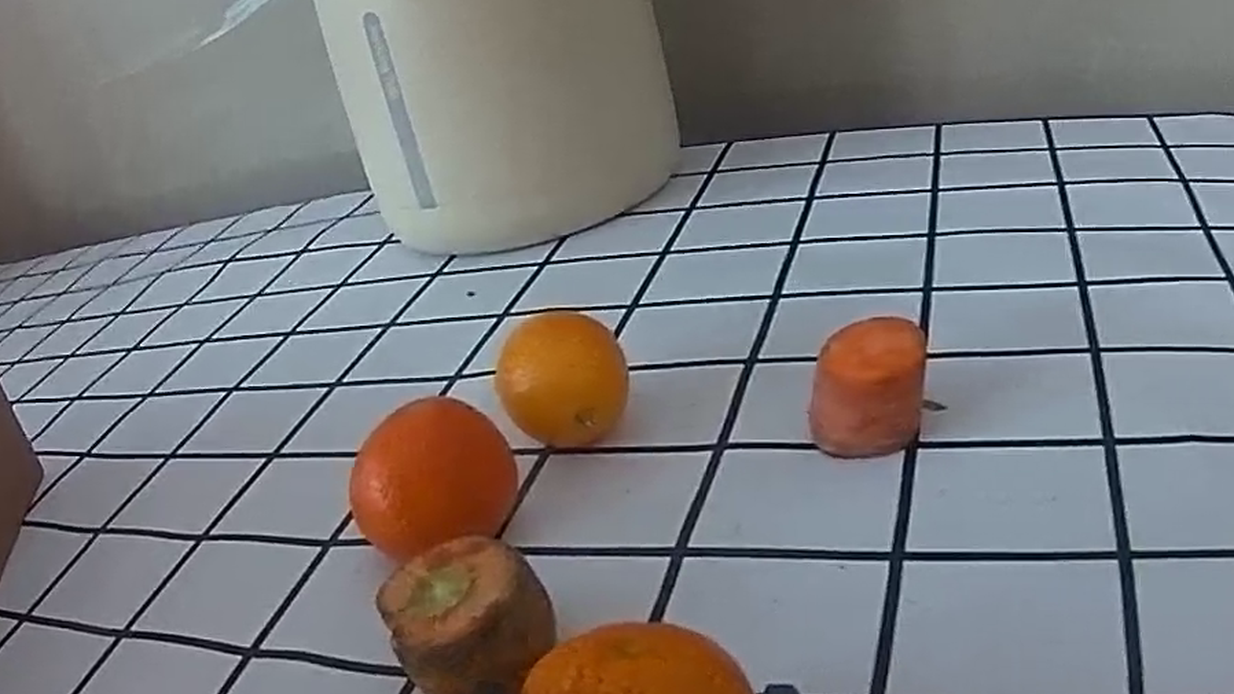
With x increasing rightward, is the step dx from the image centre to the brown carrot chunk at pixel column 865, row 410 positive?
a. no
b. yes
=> b
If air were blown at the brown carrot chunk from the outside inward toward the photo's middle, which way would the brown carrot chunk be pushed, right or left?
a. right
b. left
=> b
